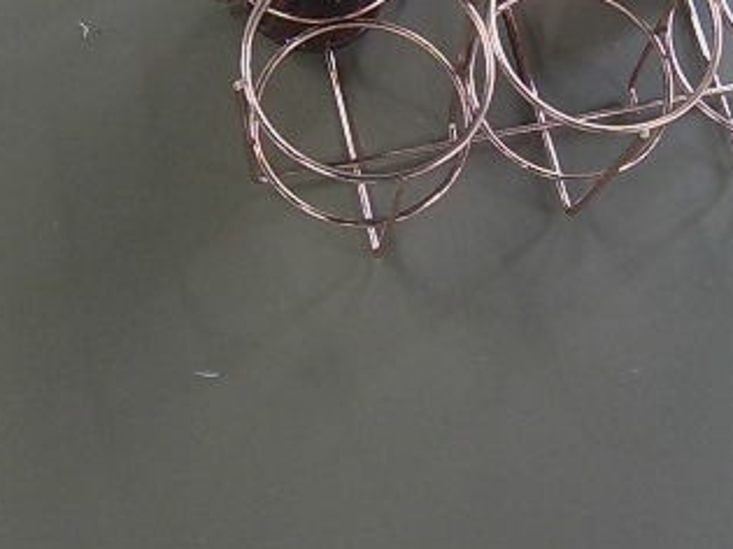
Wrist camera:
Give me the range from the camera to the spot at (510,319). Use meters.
0.469 m

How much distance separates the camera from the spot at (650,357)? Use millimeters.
468 mm

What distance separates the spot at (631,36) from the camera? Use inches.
19.7 in

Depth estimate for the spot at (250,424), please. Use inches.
17.9 in

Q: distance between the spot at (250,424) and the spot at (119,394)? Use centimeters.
5.4 cm

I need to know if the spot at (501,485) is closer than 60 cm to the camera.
yes

